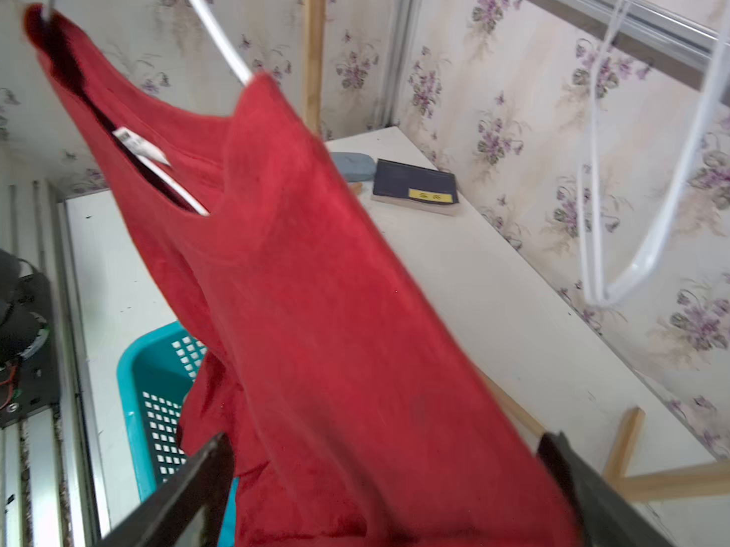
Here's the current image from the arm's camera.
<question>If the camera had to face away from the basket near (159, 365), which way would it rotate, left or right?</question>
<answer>Right.</answer>
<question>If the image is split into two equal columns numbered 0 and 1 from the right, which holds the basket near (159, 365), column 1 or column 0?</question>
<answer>Column 1.</answer>
